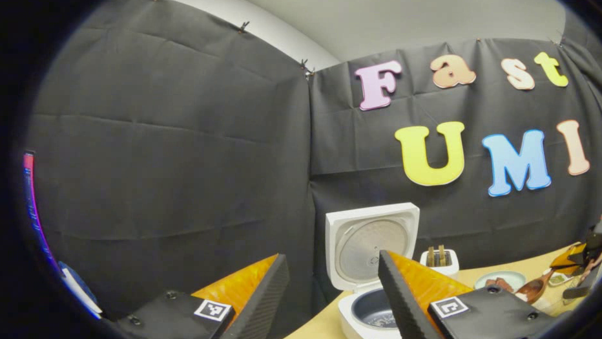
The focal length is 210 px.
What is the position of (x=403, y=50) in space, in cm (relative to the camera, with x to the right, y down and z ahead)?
(61.6, -86.2, 97.7)

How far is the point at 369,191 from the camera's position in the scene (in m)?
1.003

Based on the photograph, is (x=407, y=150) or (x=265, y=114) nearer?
(x=407, y=150)

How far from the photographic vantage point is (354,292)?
0.461 m

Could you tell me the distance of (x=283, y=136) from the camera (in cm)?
113.7

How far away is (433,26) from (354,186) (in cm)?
258.6

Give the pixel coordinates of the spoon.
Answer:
[535, 288]

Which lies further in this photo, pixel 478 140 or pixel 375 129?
pixel 375 129

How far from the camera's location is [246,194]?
890 mm

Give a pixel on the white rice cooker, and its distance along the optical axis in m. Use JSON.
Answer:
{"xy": [374, 317], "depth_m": 0.400}

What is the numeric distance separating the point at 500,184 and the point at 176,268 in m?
1.347

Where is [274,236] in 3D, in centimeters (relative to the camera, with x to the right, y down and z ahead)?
(-13.8, 37.7, 97.7)

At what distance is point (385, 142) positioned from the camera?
3.238 feet

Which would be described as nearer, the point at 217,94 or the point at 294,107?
the point at 217,94

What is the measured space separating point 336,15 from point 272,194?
102.49 inches

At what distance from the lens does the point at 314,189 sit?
3.990 ft

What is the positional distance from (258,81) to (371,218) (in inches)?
37.86

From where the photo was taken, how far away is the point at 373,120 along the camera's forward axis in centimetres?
105.0

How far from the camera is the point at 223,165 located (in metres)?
0.815
